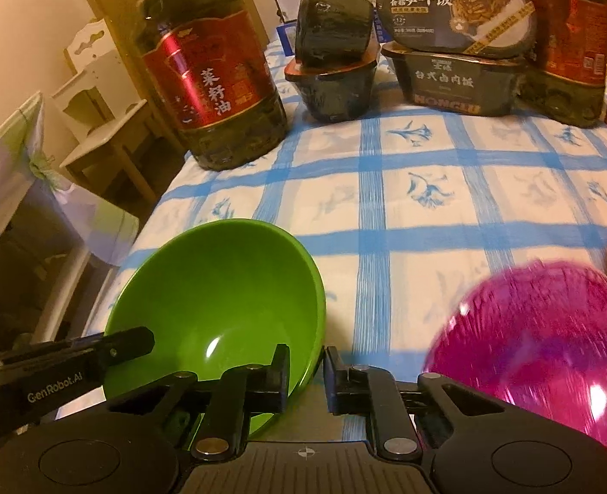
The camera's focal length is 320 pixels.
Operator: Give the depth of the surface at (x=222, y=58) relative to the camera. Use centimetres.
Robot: Maybe 34.1 centimetres.
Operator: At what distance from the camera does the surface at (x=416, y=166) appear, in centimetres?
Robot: It's roughly 33.7 centimetres from the lens.
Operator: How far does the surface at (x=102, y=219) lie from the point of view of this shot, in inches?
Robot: Somewhere near 27.5 inches.
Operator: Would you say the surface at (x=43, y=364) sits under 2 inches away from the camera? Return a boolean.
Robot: false
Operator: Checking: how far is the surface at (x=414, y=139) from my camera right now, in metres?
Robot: It's about 0.370 metres away.
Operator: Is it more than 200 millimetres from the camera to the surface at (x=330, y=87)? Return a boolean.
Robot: true
